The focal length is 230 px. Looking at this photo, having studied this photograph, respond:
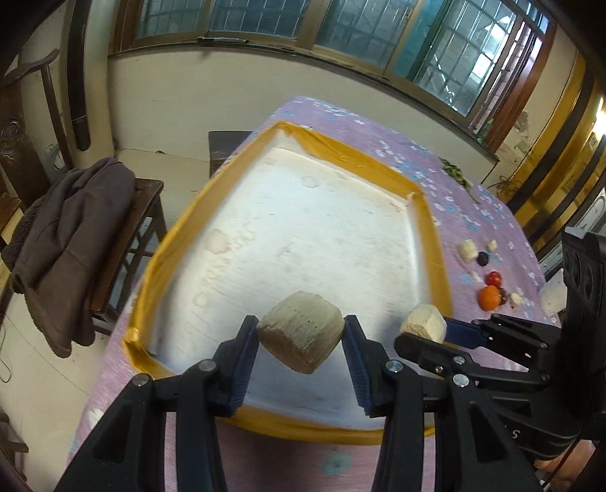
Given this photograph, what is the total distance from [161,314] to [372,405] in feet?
0.442

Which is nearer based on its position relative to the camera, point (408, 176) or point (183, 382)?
point (183, 382)

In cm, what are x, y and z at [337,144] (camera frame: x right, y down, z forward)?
(5.2, -15.8, 28.6)

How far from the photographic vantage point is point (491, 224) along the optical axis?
44.4 cm

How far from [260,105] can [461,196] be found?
1131mm

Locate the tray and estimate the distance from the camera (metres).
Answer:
(432, 242), 0.237 metres

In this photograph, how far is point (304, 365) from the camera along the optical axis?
0.335ft

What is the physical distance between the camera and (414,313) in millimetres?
145

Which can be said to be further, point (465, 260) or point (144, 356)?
point (465, 260)

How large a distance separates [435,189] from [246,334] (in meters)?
0.484

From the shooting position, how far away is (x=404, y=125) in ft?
3.444

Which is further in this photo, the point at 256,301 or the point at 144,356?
the point at 256,301

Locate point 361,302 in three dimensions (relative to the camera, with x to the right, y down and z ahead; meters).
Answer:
(0.054, 0.036, 0.196)

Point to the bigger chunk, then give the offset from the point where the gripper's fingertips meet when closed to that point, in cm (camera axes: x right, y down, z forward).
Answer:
[302, 336], offset (0.2, -0.1, -3.1)

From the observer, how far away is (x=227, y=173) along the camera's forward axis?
184 millimetres

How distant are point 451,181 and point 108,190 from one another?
0.899 m

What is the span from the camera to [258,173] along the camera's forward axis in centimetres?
25.2

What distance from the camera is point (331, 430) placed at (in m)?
0.103

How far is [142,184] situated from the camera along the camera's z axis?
0.552 meters
